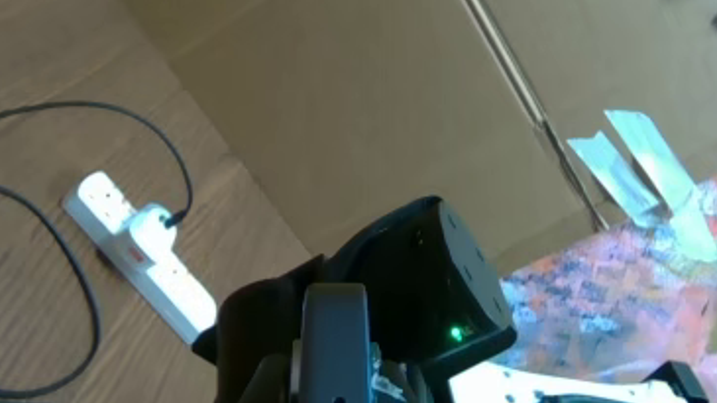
How much farther off is the spot at (623, 10) than the spot at (116, 317)? Round it. Write numbers in words.
twenty-eight centimetres
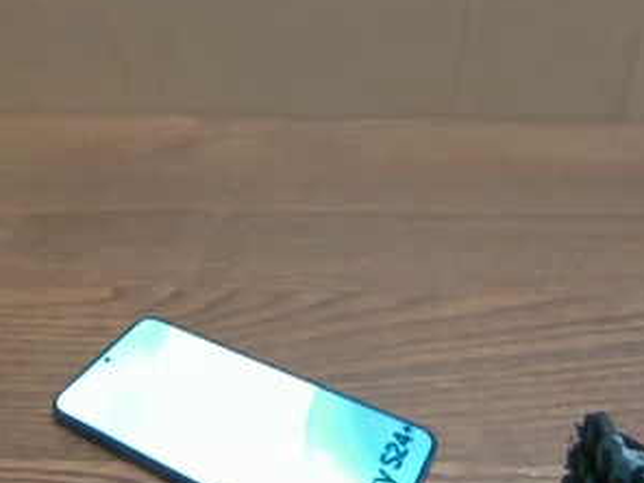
How much farther off is the spot at (331, 14) than the spot at (112, 357)? Round it. Write numbers in words.
twenty-four centimetres
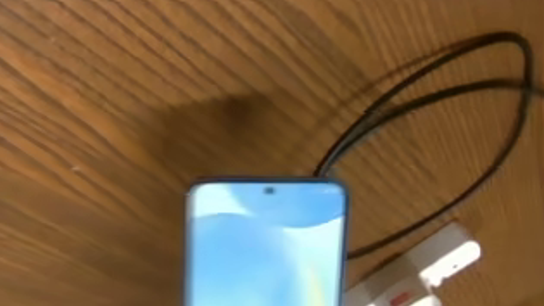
How much farther off is the spot at (391, 227) than the spot at (518, 38)? Round it. Write numbers in words.
twelve centimetres
